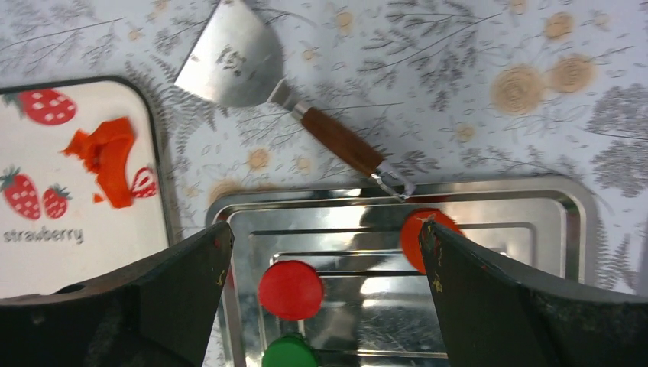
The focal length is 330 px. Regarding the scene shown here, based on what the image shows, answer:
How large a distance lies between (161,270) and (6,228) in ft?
1.464

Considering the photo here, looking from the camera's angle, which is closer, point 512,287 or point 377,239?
point 512,287

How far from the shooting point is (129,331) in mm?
74

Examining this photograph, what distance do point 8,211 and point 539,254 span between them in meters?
0.565

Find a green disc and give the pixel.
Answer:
[289,354]

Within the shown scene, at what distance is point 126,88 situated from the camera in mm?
315

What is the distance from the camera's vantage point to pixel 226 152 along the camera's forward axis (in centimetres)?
32.4

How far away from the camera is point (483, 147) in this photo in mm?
282

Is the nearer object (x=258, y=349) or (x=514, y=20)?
(x=514, y=20)

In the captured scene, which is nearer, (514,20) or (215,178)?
(514,20)

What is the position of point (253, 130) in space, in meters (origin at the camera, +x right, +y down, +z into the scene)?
(-0.070, -0.054, 0.315)

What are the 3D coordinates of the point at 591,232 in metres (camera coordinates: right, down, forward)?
(0.220, 0.037, 0.273)

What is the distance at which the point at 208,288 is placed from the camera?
12.1cm

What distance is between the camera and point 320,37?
0.951ft

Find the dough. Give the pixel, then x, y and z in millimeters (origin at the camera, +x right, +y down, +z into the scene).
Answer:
[107,161], at (-226, -26, 337)

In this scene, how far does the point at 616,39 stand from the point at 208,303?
1.098 feet

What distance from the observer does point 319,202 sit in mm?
312

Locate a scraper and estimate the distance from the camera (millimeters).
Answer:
(237, 62), 293 millimeters

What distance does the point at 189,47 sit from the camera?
1.024 ft

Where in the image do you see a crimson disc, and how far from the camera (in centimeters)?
(289,289), 32.8 centimeters

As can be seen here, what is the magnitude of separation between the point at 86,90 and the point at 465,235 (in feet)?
1.298
